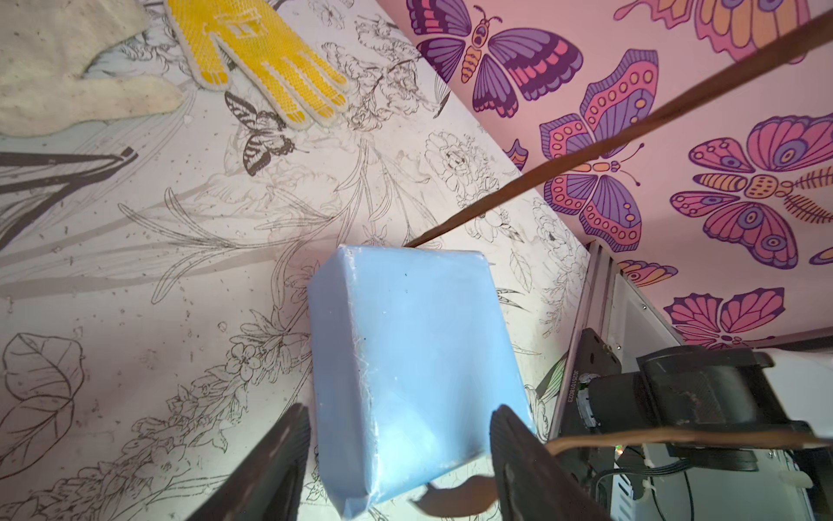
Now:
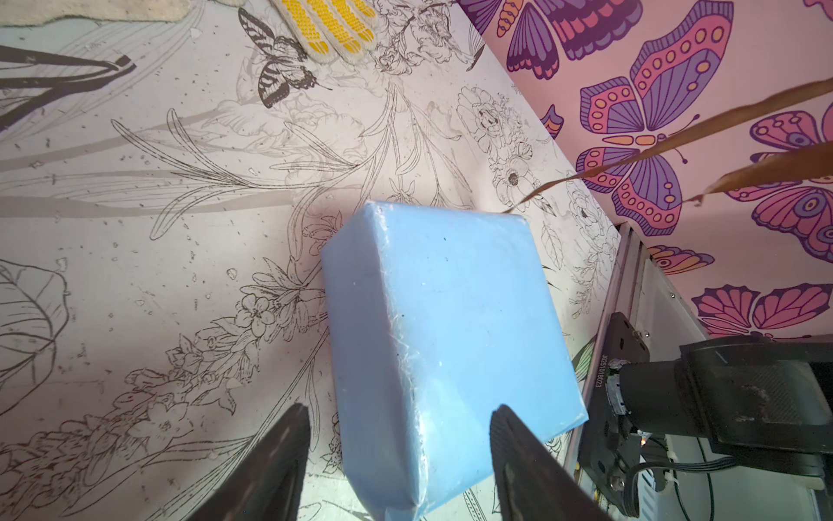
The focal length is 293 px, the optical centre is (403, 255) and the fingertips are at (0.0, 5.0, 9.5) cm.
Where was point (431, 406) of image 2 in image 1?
[386, 413]
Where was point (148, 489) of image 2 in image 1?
out of view
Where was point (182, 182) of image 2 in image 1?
[178, 250]
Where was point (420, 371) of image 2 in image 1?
[377, 384]
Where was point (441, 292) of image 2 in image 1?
[403, 318]
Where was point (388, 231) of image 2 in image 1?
[356, 270]
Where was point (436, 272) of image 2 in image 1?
[397, 302]
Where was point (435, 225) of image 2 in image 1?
[399, 262]
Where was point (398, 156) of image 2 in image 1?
[370, 204]
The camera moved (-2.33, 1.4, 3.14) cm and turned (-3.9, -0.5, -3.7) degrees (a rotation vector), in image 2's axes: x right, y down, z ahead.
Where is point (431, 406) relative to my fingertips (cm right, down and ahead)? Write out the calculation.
Match in image 1: (386, 413)
Lens distortion: small
With the camera's turn undone = (386, 413) rotated by (3.9, 0.5, 3.7) degrees = (380, 387)
Disparity in x = 380 − 431 = -51 px
Pixels from centre = 380 − 403 = -23 px
Depth = (focal length × move right − pixels from centre × move ahead) / disparity = (293 × (-2.33) − (-23) × 3.14) / (-51) = (-682.69 − (-72.22)) / (-51) = -610.47 / (-51) = 12.0 cm
Right of the camera ≈ 1.2 cm
Down from the camera ≈ 5.8 cm
Offset = (right, down, depth) − fingertips = (1.2, 5.8, 12.0) − (0.0, 5.0, 9.5) = (1.2, 0.8, 2.5) cm
Would closing now pinch that exact spot? no
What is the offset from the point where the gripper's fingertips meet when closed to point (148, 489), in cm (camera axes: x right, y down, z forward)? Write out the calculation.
Match in image 1: out of view, so can't triangulate
Depth ≈ 12.9 cm
Right of the camera ≈ -11.3 cm
Down from the camera ≈ 9.7 cm
Offset = (right, down, depth) − fingertips = (-11.3, 9.7, 12.9) − (0.0, 5.0, 9.5) = (-11.3, 4.7, 3.4) cm
Would closing now pinch that exact spot? no
